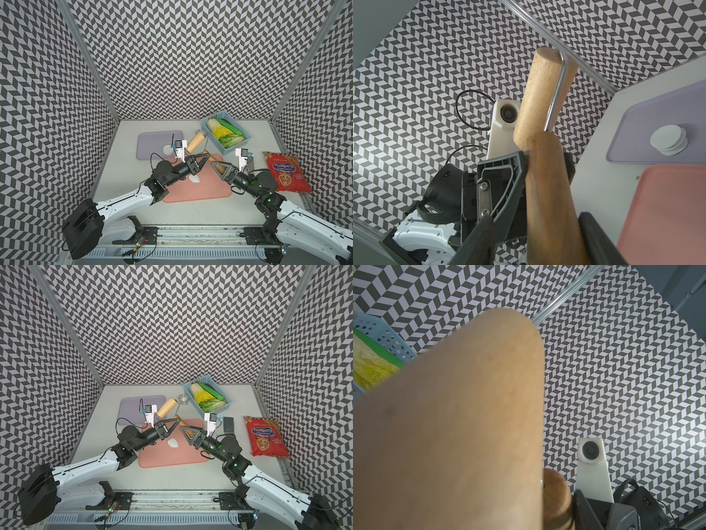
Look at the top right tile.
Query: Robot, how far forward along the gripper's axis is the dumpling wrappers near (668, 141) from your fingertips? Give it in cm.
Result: 25.9 cm.
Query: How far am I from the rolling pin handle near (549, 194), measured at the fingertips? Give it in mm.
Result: 18 mm.
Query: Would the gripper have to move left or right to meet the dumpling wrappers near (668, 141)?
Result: Right.
